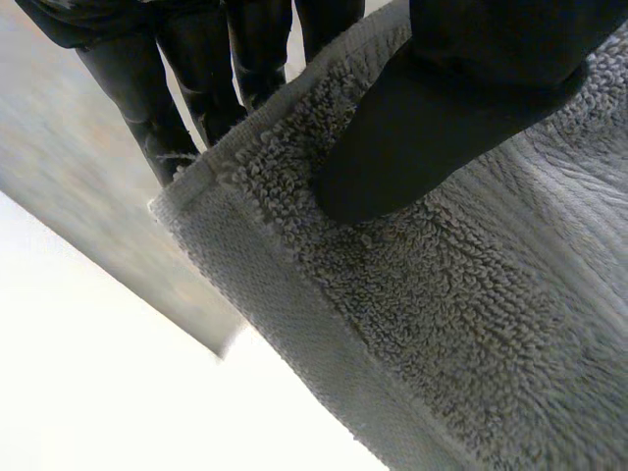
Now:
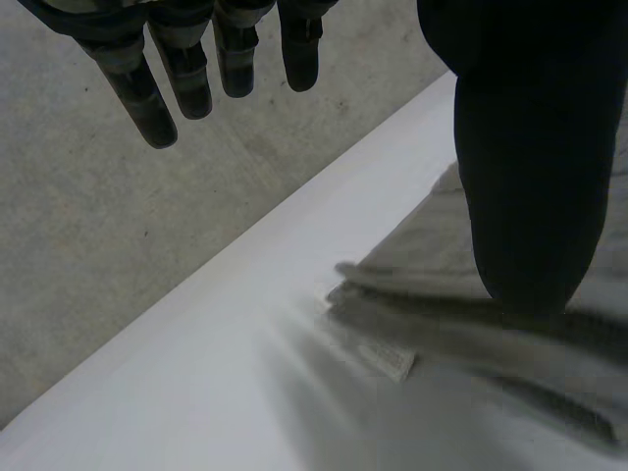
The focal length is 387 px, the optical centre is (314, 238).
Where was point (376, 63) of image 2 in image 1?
out of view
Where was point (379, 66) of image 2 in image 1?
out of view
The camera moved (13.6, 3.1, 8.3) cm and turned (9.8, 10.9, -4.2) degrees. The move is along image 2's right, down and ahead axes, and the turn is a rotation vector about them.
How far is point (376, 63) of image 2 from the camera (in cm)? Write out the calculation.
In image 1: out of view, so can't triangulate
Estimated depth ≈ 74.5 cm
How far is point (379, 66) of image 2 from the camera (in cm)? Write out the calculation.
In image 1: out of view, so can't triangulate
Estimated depth ≈ 74.8 cm
